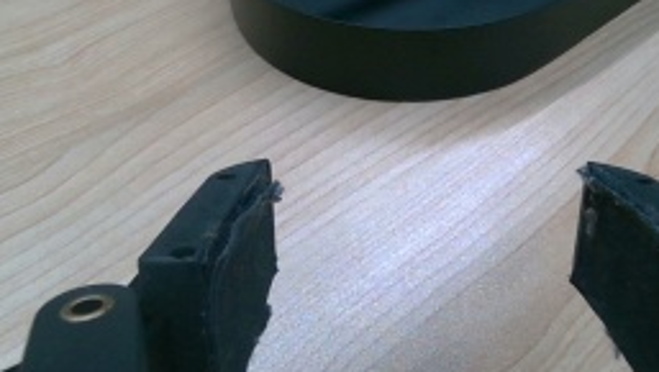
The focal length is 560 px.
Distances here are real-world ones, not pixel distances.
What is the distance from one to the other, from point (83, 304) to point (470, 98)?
0.149 m

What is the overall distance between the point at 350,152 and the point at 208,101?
57mm

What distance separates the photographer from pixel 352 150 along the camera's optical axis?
18.0 cm

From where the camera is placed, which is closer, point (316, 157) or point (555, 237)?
point (555, 237)

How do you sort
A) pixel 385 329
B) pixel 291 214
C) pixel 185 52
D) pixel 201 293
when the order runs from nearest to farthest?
pixel 201 293 < pixel 385 329 < pixel 291 214 < pixel 185 52

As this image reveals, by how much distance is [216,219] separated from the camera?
0.081 metres

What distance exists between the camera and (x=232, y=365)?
8.0 cm

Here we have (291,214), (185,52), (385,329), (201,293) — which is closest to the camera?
(201,293)

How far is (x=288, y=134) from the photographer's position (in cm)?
18.7

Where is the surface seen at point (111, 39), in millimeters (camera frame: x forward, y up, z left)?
(226, 58, 86)

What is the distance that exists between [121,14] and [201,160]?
0.311 ft

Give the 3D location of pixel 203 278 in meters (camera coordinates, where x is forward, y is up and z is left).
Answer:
(0.071, -0.011, 0.015)

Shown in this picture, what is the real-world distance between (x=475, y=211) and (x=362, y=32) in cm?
6.5

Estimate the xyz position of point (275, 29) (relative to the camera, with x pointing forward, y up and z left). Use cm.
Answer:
(18.9, 5.3, 1.8)

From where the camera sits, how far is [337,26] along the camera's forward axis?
0.566ft

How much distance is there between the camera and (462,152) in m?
0.175

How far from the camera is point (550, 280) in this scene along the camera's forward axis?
146mm

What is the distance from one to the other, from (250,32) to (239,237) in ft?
0.463

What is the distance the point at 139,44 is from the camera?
22.3 centimetres

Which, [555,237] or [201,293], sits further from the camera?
[555,237]

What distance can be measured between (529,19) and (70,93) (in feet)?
0.534

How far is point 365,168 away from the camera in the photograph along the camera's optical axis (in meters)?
0.175

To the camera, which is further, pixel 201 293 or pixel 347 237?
pixel 347 237
